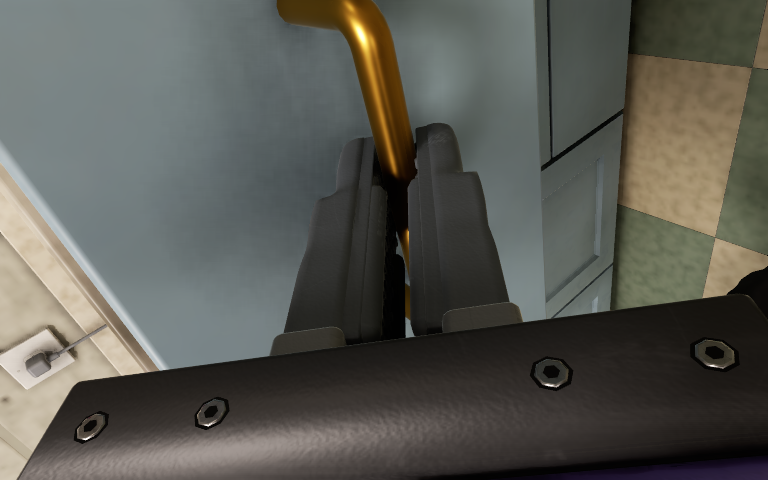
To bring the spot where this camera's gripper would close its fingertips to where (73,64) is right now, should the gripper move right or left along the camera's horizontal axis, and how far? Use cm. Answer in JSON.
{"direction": "left", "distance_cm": 7.3}

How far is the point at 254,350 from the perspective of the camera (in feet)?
0.556

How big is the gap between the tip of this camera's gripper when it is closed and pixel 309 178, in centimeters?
3.0

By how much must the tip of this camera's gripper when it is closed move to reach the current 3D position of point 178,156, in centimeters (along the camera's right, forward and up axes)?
(-5.9, -2.1, 0.1)

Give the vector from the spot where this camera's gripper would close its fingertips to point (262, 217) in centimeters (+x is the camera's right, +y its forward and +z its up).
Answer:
(-4.3, 0.0, -1.3)

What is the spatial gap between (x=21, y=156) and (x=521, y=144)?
17.5 cm

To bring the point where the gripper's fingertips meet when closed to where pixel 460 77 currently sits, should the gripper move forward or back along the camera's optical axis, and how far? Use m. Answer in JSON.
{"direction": "forward", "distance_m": 0.029}

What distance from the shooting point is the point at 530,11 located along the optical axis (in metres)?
0.190

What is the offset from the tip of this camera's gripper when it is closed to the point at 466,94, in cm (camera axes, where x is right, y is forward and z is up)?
(2.4, 3.3, 3.3)

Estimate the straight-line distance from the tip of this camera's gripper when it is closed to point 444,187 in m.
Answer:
0.040

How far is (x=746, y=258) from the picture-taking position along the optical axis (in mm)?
867

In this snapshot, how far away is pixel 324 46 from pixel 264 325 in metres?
0.089

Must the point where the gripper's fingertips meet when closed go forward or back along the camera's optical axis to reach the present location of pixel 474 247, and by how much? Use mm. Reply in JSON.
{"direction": "back", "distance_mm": 57}

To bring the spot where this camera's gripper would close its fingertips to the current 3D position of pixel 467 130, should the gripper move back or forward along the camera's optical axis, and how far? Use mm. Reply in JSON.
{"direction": "forward", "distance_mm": 41}

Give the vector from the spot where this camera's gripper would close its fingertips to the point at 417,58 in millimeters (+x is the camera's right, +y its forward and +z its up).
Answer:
(5, 14, 39)

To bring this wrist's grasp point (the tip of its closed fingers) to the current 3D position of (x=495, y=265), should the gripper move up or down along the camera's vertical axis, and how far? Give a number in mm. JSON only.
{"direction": "down", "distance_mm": 25}

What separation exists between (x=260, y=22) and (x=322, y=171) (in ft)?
0.153

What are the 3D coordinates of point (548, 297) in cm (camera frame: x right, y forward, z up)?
(28.5, 88.1, -10.0)

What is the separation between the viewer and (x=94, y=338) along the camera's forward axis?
89.6 centimetres

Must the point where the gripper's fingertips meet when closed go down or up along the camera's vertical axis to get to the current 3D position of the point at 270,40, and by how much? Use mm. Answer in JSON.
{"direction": "up", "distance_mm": 32}
